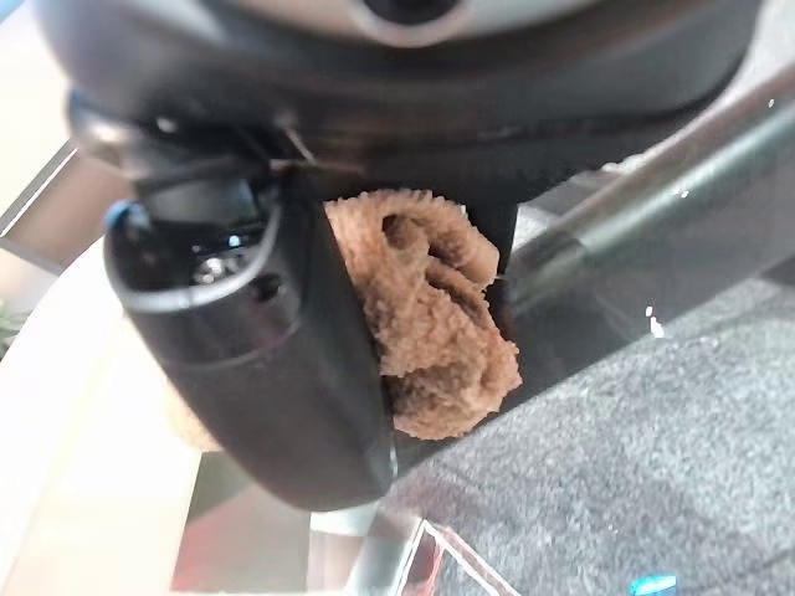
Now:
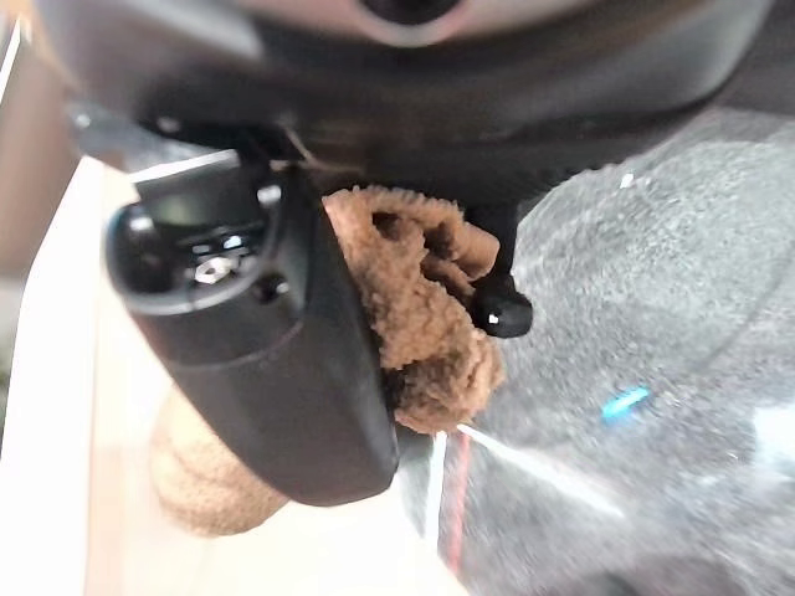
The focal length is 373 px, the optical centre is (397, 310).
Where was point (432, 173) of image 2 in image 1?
on the gripper
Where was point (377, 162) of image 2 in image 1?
on the gripper
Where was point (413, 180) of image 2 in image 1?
on the gripper
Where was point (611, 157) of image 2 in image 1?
on the gripper
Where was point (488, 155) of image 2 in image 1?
on the gripper
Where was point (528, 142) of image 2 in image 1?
on the gripper
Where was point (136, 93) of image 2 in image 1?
on the gripper
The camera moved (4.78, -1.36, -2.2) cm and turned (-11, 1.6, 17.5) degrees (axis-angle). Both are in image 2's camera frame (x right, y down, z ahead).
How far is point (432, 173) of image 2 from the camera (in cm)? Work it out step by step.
In image 1: it moves with the camera, so can't triangulate
Depth by eye ≈ 6.8 cm
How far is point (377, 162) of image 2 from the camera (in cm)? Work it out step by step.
In image 1: it moves with the camera, so can't triangulate
Depth by eye ≈ 6.5 cm
